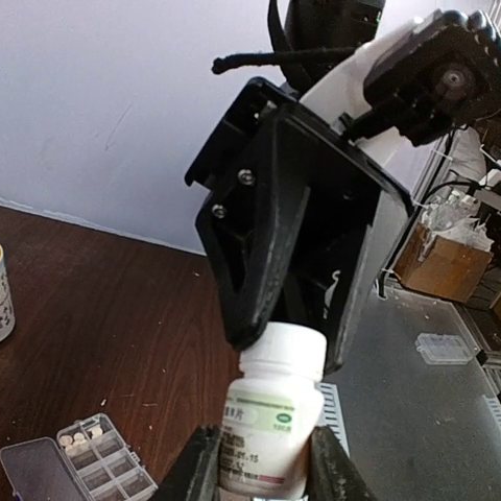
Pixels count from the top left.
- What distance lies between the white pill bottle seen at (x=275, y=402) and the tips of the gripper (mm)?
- 18 millimeters
